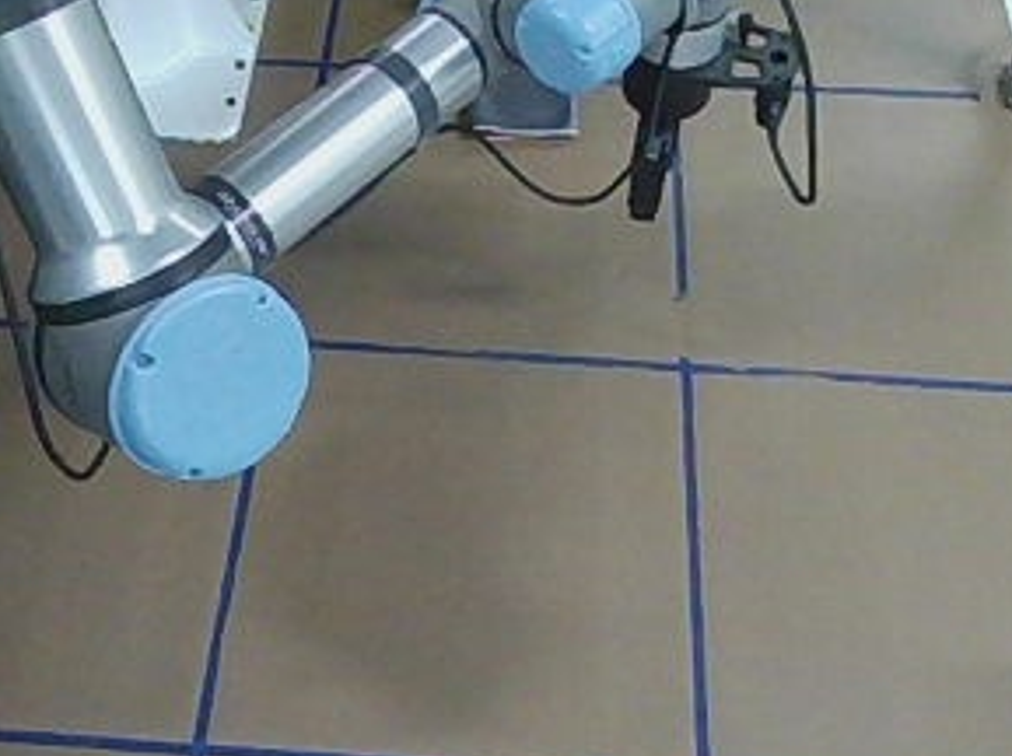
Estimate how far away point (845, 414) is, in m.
1.21
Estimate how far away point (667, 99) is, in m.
1.03
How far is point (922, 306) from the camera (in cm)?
128.4
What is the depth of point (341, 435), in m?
1.19
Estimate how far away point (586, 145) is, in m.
1.41
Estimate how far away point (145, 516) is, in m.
1.14
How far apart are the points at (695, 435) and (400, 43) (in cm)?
46.8
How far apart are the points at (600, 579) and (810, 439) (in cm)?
24.8
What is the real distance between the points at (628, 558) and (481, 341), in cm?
26.6
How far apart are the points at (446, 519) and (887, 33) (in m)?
0.83
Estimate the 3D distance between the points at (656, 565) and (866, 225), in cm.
47.1
